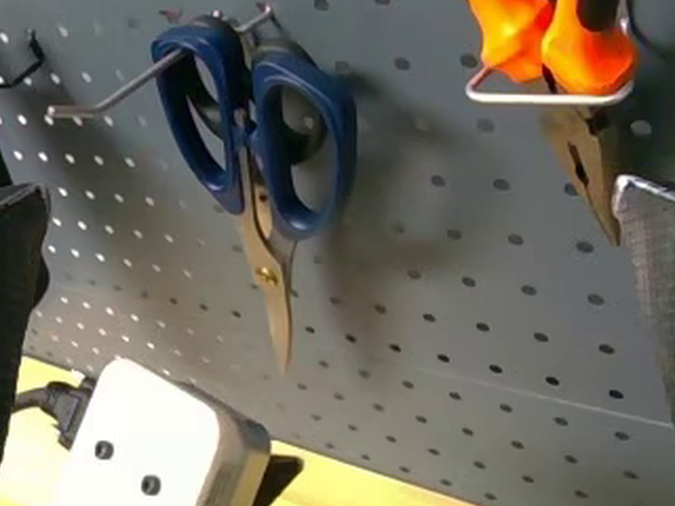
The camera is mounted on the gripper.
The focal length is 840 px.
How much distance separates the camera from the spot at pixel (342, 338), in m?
0.441
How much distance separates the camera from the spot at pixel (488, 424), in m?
0.430
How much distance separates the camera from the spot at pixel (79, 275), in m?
0.531
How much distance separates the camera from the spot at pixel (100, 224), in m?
0.473
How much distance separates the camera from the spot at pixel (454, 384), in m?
0.420
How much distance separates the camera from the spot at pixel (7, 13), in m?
0.385
